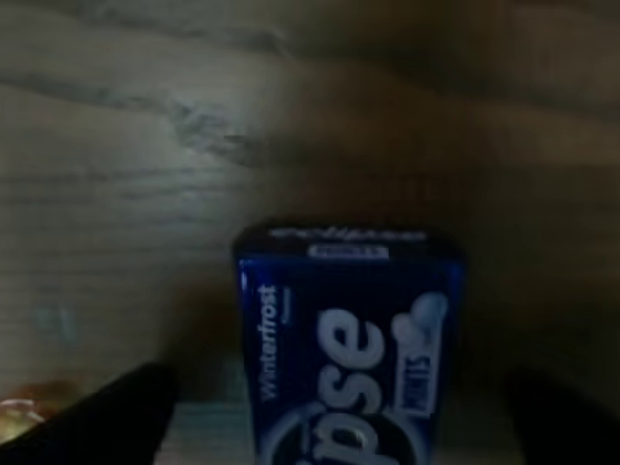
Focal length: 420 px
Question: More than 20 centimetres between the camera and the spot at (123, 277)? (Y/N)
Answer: N

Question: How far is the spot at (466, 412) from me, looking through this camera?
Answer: 6.9 centimetres

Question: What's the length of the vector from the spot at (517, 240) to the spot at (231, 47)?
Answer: 6.7 centimetres

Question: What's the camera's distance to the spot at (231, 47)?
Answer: 7.9 centimetres

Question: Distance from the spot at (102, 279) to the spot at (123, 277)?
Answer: 0.5 centimetres

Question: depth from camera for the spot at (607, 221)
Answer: 8.0 centimetres

